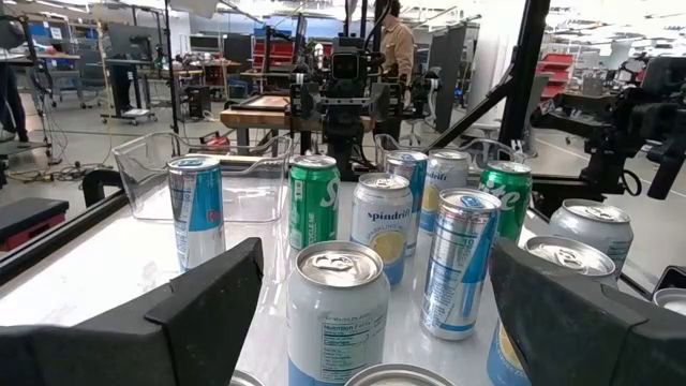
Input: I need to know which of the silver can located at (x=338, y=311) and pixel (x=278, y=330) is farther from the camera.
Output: pixel (x=278, y=330)
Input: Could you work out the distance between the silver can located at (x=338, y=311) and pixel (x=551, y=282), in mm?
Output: 142 millimetres
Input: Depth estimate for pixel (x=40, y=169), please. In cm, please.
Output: 335.3 centimetres
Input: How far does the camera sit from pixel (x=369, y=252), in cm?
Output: 23.3 centimetres
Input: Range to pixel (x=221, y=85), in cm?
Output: 461.6 centimetres
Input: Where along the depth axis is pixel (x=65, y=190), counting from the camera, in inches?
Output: 116.3 inches
